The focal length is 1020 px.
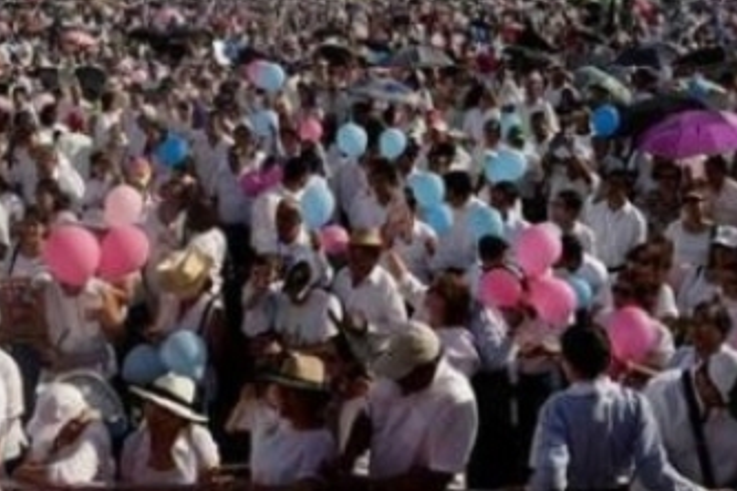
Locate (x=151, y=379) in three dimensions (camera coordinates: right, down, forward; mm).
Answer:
(-858, 529, 4007)

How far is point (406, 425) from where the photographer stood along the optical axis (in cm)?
369

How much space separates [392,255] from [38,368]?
81.5 inches

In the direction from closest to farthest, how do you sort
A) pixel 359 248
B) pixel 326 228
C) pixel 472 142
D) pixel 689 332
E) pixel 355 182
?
pixel 689 332
pixel 359 248
pixel 326 228
pixel 355 182
pixel 472 142

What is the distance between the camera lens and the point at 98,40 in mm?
23380

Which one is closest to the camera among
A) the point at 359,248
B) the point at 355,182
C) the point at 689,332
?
the point at 689,332

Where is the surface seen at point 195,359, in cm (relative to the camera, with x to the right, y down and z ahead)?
(-70, 46, 412)

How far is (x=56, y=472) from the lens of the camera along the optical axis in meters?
3.59

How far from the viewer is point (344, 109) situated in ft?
40.8

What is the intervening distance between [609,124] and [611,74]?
4.98 metres

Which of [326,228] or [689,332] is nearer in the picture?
[689,332]

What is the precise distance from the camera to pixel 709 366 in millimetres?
4129

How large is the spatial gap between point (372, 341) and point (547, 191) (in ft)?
13.7

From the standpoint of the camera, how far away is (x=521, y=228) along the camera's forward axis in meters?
6.15

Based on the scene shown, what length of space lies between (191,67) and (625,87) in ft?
22.5

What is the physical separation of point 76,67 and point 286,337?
38.4 ft

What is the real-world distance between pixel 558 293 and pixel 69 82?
1111 cm

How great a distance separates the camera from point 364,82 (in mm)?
13404

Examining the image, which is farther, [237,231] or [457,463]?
[237,231]

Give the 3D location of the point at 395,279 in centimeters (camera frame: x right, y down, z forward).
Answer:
(13, 18, 575)

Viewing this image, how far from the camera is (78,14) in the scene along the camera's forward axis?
36.0 meters

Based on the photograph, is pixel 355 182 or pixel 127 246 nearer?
pixel 127 246

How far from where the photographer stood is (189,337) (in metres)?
4.14
